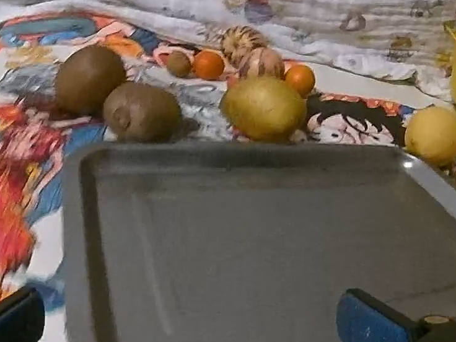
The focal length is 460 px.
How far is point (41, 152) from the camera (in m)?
0.322
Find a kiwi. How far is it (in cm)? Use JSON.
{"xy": [92, 74], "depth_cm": 36.0}
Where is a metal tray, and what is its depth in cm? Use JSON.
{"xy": [212, 261], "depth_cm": 25.4}
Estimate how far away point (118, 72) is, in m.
0.370
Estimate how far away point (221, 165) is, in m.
0.337
